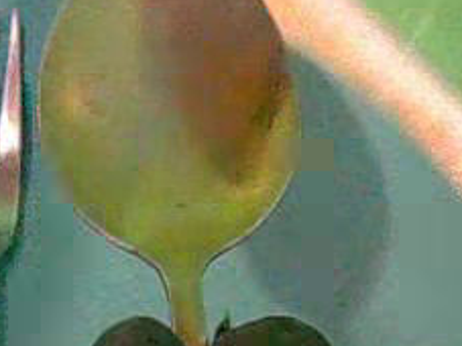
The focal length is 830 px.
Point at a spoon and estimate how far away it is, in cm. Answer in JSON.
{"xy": [171, 96], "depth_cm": 12.1}
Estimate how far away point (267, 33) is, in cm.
13.0
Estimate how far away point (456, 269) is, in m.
0.168
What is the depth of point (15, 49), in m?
0.177
